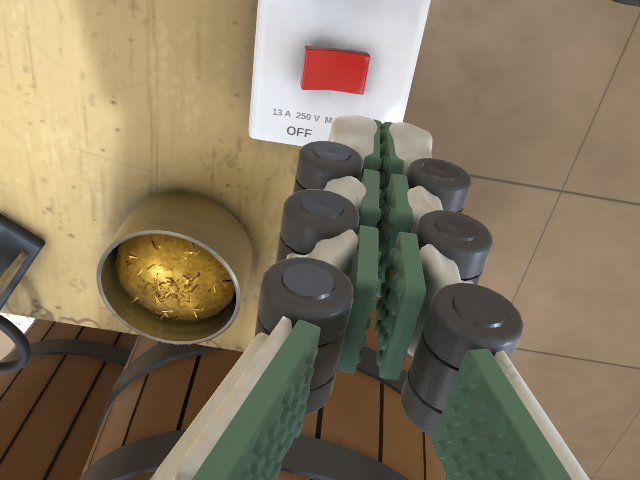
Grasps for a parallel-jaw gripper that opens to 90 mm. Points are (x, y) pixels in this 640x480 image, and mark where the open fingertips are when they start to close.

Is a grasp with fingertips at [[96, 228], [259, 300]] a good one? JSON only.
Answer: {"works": true}

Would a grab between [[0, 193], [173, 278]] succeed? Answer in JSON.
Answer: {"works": false, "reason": "finger_hits_object"}

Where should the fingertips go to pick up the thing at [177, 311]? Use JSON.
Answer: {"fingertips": [[97, 218], [267, 290]]}

